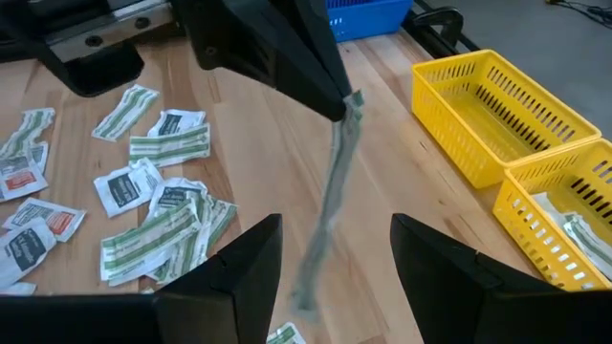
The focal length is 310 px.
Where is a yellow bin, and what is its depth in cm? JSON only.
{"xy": [495, 119], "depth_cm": 36.3}
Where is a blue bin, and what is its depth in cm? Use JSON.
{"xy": [361, 18], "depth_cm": 44.2}
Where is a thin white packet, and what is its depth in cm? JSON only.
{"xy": [126, 187], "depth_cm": 29.9}
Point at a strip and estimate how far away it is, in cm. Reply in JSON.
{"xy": [139, 98], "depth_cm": 37.9}
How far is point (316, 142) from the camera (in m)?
0.344
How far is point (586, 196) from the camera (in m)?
0.290
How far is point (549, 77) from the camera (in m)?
1.802
